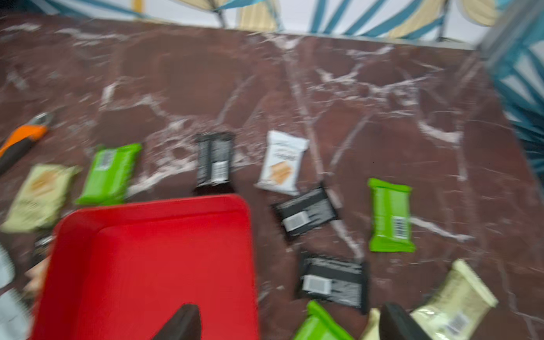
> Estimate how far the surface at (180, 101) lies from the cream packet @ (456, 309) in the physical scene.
It's about 44.0 cm.
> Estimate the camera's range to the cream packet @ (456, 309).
The camera is 27.7 cm from the cream packet @ (456, 309).
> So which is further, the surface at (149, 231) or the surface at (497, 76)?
That would be the surface at (497, 76).
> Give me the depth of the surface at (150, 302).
Approximately 28.8 cm.
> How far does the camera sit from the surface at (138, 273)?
It's 30.0 cm away.
